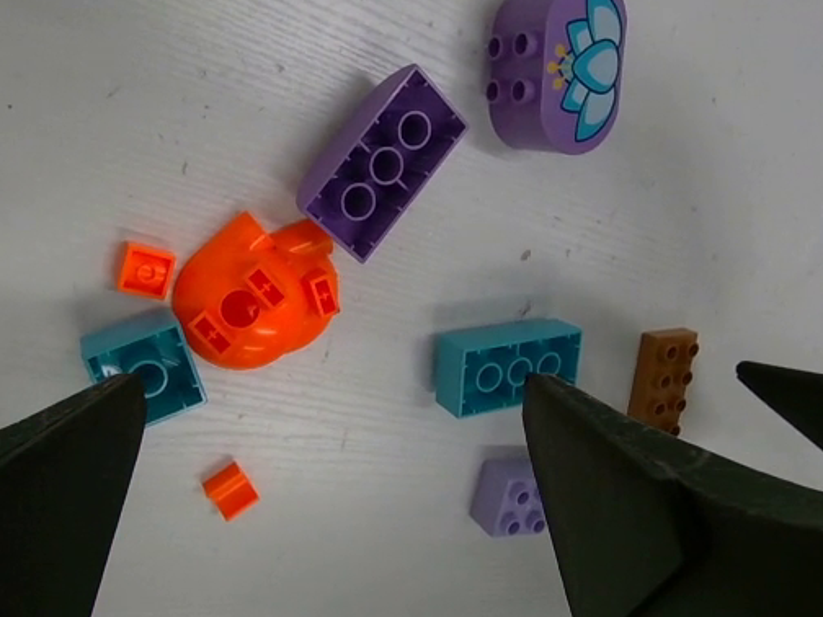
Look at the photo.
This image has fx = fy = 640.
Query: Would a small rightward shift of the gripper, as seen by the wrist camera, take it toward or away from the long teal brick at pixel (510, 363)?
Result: toward
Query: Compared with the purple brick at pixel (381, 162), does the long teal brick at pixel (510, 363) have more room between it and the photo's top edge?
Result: yes
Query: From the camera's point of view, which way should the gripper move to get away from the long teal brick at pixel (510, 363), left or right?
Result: left
